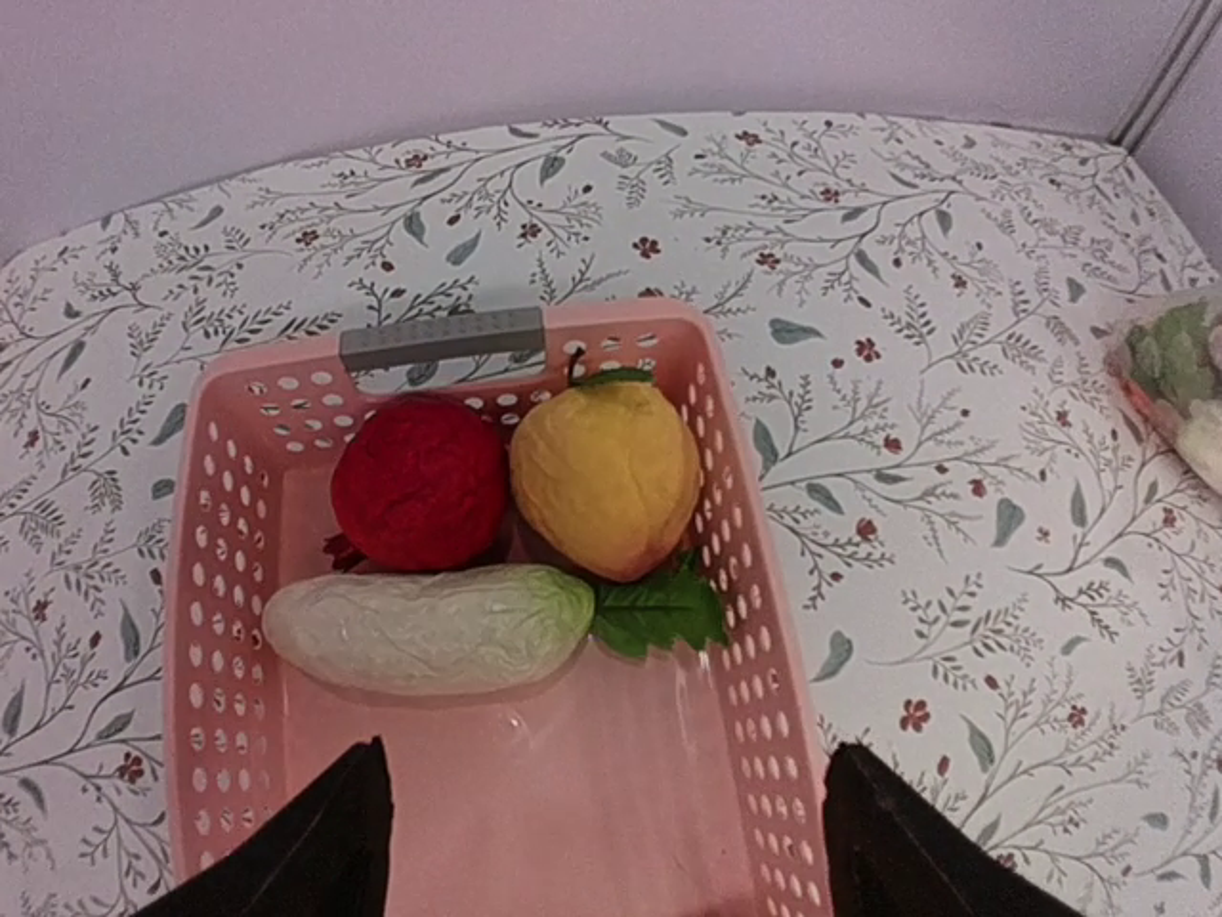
the red round fruit near (417, 484) real width: 69 mm
grip width for the yellow fruit near (606, 476): 69 mm
true distance the pink basket near (226, 633) to the white radish near (424, 627): 80 mm
true distance the red round fruit near (417, 484) to the yellow fruit near (606, 476): 69 mm
